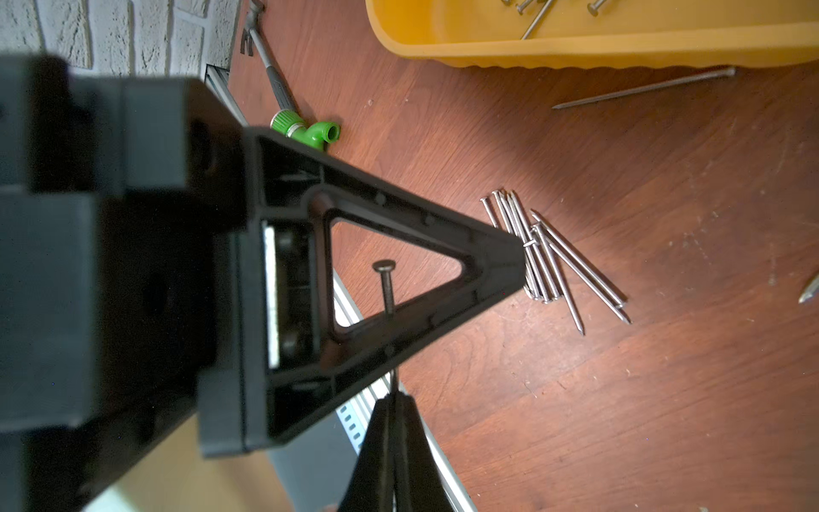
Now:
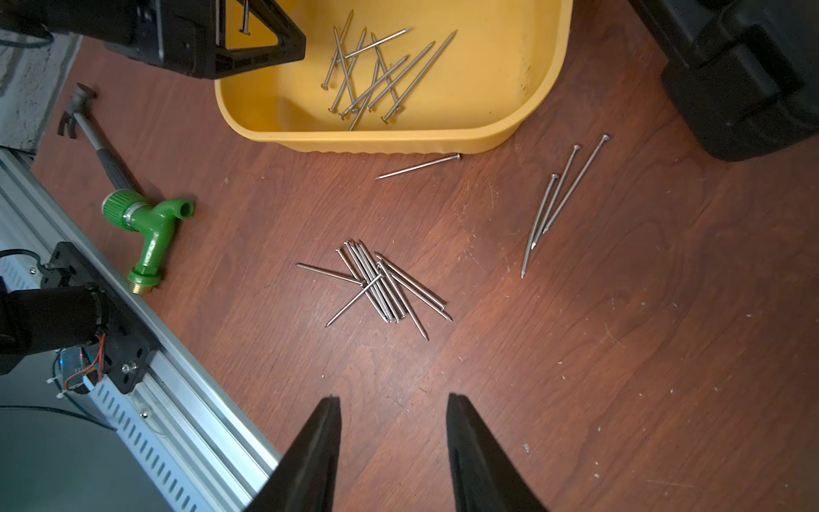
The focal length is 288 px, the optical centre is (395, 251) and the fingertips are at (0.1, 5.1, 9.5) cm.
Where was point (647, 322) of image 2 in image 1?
out of view
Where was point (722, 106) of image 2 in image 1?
out of view
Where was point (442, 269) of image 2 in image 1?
[633, 252]
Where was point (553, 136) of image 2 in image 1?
out of view
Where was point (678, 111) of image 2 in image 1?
out of view
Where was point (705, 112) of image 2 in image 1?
out of view
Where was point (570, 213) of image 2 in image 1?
out of view
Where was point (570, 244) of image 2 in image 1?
out of view
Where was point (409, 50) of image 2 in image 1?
out of view
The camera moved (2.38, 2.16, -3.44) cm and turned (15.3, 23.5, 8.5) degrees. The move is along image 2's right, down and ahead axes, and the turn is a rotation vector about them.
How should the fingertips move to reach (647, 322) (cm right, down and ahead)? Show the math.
Same point in image 1: out of view, so can't triangulate
Depth ≈ 19.5 cm
Right of the camera ≈ 17.2 cm
Down from the camera ≈ 4.5 cm
Offset = (right, down, depth) - fingertips = (17.2, 4.5, 19.5) - (0.1, 5.1, 9.5) = (17.1, -0.6, 10.0) cm
If I closed now, would that point be between the fingertips? no
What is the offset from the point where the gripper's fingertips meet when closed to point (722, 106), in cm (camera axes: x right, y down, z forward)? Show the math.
Same point in image 1: out of view, so can't triangulate
Depth ≈ 15.3 cm
Right of the camera ≈ 17.5 cm
Down from the camera ≈ -7.2 cm
Offset = (right, down, depth) - fingertips = (17.5, -7.2, 15.3) - (0.1, 5.1, 9.5) = (17.4, -12.3, 5.8) cm
If I closed now, would that point be between the fingertips? no
